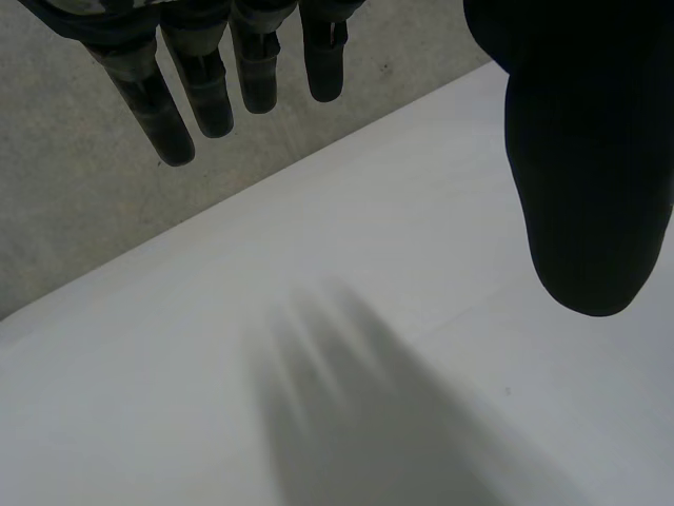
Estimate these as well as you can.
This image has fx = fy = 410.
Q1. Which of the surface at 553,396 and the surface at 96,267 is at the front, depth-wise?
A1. the surface at 553,396

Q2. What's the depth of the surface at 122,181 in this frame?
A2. roughly 64.6 centimeters

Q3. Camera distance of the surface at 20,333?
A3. roughly 54.6 centimeters

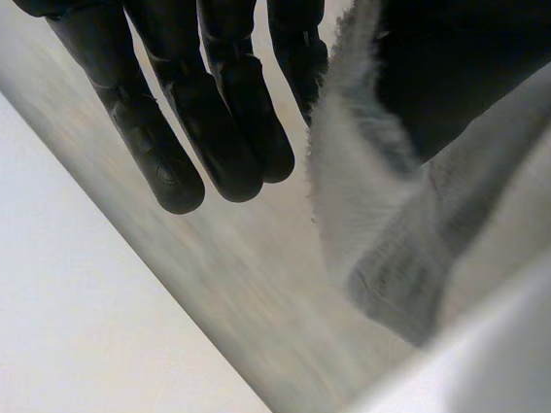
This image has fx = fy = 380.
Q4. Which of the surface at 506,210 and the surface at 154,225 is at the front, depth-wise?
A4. the surface at 506,210

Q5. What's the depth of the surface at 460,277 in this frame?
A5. roughly 54.3 centimeters

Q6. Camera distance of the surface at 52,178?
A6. roughly 61.4 centimeters

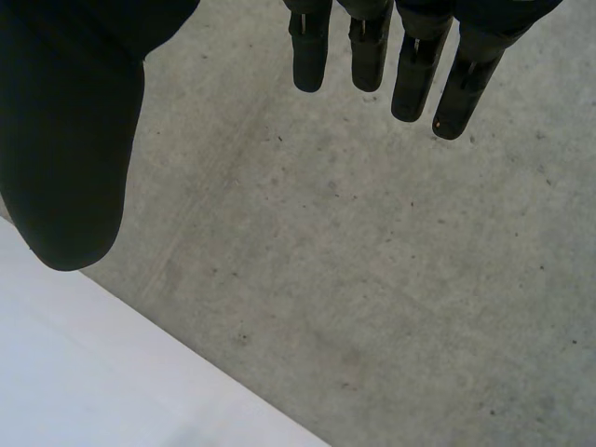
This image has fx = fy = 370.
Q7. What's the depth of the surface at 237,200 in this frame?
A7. roughly 68.7 centimeters

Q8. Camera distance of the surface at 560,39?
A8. roughly 61.3 centimeters

